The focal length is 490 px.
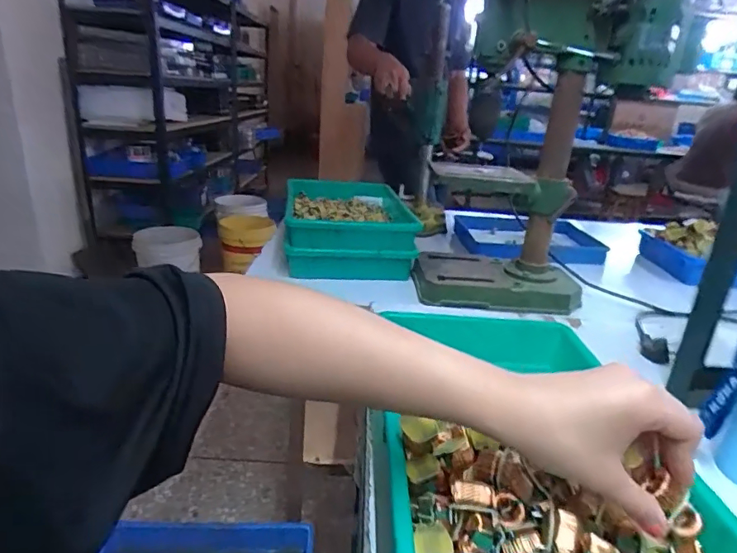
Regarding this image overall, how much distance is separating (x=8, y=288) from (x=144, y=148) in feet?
8.143

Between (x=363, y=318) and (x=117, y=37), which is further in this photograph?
(x=117, y=37)

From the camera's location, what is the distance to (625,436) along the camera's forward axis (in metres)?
0.278

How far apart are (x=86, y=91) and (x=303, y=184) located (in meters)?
1.655

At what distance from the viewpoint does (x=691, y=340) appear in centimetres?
58.6

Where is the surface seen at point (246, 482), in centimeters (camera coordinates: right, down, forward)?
(-34.7, 58.7, 137.6)

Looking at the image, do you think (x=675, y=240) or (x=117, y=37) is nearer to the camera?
(x=675, y=240)

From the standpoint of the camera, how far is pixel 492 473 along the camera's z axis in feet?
1.154

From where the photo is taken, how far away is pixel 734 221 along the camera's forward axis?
51.6 centimetres

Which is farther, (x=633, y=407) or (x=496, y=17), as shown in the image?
(x=496, y=17)

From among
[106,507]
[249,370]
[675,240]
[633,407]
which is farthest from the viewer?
[675,240]

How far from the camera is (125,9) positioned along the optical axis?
210.9cm

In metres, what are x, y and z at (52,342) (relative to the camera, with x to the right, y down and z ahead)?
(-0.149, 0.031, 0.228)

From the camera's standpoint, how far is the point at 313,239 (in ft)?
2.868

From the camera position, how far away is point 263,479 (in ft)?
4.536

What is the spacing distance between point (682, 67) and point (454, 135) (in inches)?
42.32

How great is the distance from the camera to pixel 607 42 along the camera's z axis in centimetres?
75.7

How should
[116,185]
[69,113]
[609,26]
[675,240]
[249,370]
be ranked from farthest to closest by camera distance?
[116,185], [69,113], [675,240], [609,26], [249,370]

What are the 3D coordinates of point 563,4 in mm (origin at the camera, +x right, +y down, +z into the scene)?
(290, -405, 729)

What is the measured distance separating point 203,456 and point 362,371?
4.369ft

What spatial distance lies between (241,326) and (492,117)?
0.659 m

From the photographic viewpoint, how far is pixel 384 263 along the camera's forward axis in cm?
90.4

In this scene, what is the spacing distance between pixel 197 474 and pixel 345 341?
1.266 meters
